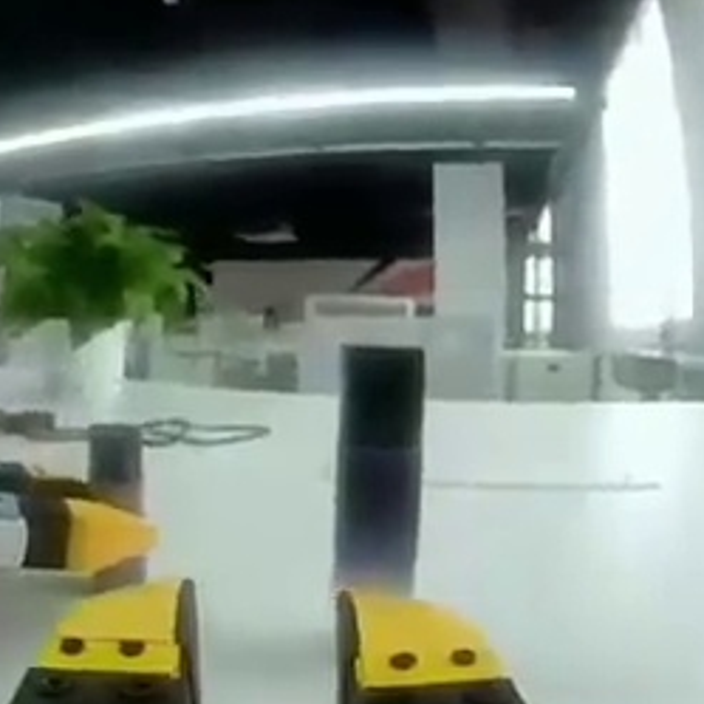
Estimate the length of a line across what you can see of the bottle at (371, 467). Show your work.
Actual size ~ 2.9 cm
Edge pixels: (339, 466), (421, 469)
Apparent size = sqrt((421 - 339)**2 + (469 - 466)**2) = 82 px
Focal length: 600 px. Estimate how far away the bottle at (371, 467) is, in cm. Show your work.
Depth = focal length * actual size / apparent size = 600 * 2.9 / 82 = 21.2 cm
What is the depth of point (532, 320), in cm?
487.5
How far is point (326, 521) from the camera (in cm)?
38.3
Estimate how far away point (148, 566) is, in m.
0.290
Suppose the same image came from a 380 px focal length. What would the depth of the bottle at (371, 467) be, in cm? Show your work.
Depth = focal length * actual size / apparent size = 380 * 2.9 / 82 = 13.4 cm
